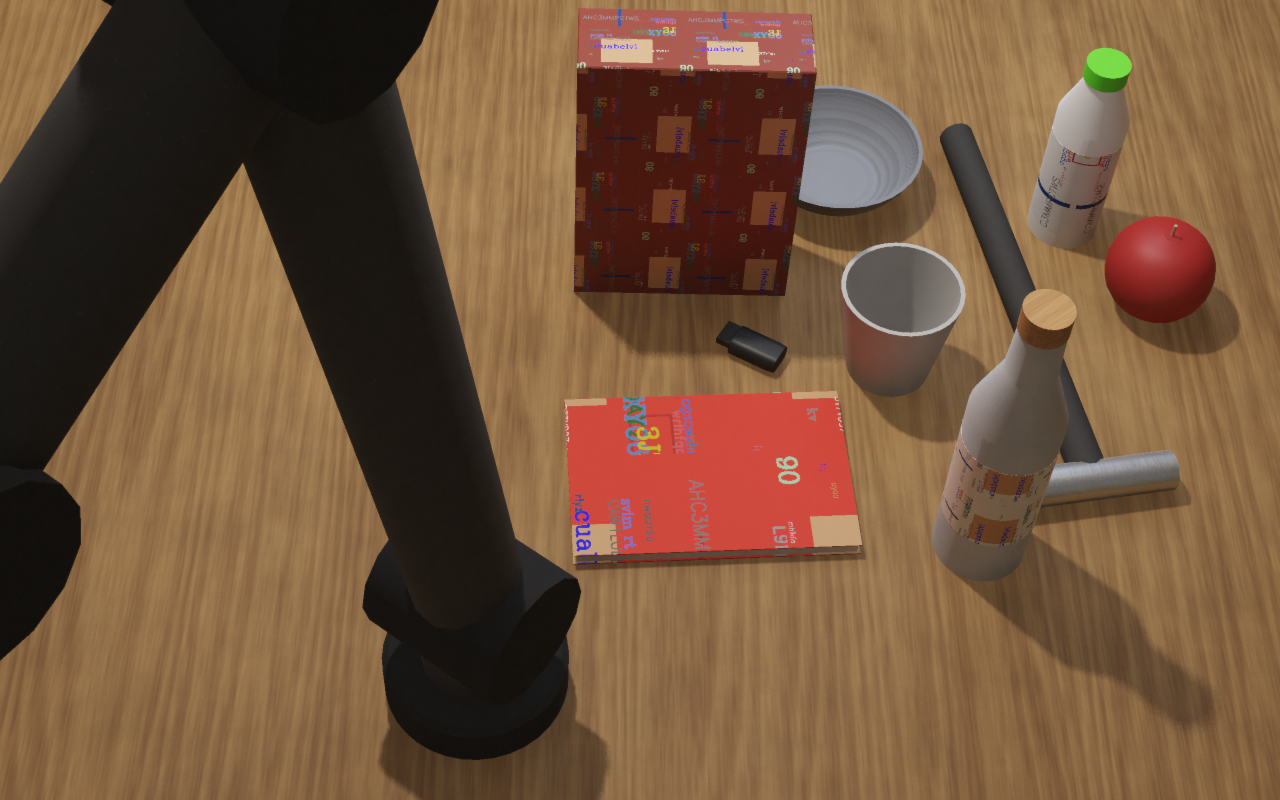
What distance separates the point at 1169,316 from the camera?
4.466 ft

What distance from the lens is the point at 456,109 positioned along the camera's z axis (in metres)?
1.50

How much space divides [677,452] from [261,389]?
0.28 metres

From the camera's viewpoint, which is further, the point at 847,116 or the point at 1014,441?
the point at 847,116

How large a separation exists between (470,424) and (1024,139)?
2.362 ft

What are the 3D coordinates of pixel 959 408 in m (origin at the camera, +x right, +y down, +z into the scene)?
(0.217, 0.006, 1.340)

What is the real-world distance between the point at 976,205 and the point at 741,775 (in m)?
0.49

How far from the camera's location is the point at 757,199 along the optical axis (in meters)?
1.32

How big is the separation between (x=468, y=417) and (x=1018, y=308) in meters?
0.57

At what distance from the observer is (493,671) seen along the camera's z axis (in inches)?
42.34

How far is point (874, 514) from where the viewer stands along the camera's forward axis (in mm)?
1283

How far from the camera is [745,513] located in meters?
1.27

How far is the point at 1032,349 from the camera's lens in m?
1.10

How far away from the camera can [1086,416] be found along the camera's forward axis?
1314mm

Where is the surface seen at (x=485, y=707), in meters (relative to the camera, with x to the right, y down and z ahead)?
(-0.090, 0.179, 1.145)

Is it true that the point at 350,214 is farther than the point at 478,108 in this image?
No

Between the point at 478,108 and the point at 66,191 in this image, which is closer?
the point at 66,191
